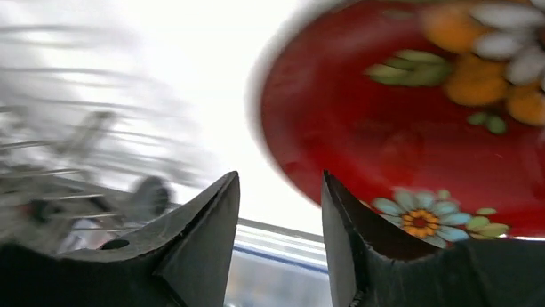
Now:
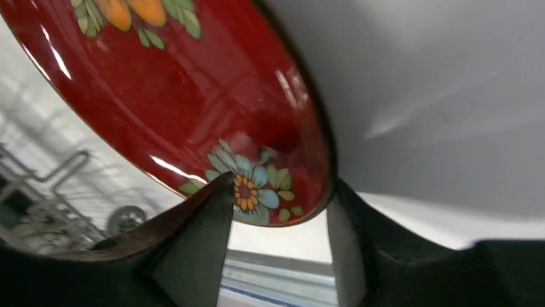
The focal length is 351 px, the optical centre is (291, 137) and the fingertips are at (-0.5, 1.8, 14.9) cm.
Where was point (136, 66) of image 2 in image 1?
[423, 125]
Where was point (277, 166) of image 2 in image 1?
[493, 220]
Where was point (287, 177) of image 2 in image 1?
[501, 230]
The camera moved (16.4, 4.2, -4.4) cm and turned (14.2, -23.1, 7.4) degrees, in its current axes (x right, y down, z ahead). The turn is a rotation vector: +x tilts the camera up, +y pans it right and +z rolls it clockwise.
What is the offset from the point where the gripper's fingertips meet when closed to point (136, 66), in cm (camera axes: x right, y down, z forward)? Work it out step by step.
Same point in image 1: (423, 125)
Lens distortion: small
Without the rotation = (423, 125) rotated by (-14.2, 23.1, -7.4) degrees = (635, 190)
Parallax in x = 635 - 136 = 499 px
Pixels from centre = 635 - 291 = 344 px
Depth = (focal length * move right - pixels from centre * move ahead) / parallax = (351 * 16.4 - 344 * (-4.4)) / 499 = (5756.4 - (-1513.6)) / 499 = 7270 / 499 = 14.6 cm
Right of the camera = (x - centre x) * depth / focal length = (136 - 291) * 14.6 / 351 = -6.4 cm
Down from the camera = (y - centre y) * depth / focal length = (66 - 137) * 14.6 / 351 = -3.0 cm
Offset = (right, down, depth) - fingertips = (-6.4, -3.0, 14.6) - (-0.5, 1.8, 14.9) = (-5.9, -4.8, -0.3) cm
Between the fingers? no
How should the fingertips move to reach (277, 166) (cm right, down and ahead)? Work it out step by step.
Same point in image 1: (493, 220)
Lens distortion: small
Without the rotation = (493, 220) rotated by (-14.2, 23.1, -7.4) degrees = (831, 332)
Parallax in x = 831 - 277 = 554 px
Pixels from centre = 831 - 291 = 540 px
Depth = (focal length * move right - pixels from centre * move ahead) / parallax = (351 * 16.4 - 540 * (-4.4)) / 554 = (5756.4 - (-2376)) / 554 = 8132.4 / 554 = 14.7 cm
Right of the camera = (x - centre x) * depth / focal length = (277 - 291) * 14.7 / 351 = -0.6 cm
Down from the camera = (y - centre y) * depth / focal length = (166 - 137) * 14.7 / 351 = 1.2 cm
Offset = (right, down, depth) - fingertips = (-0.6, 1.2, 14.7) - (-0.5, 1.8, 14.9) = (-0.1, -0.6, -0.2) cm
Between the fingers? yes
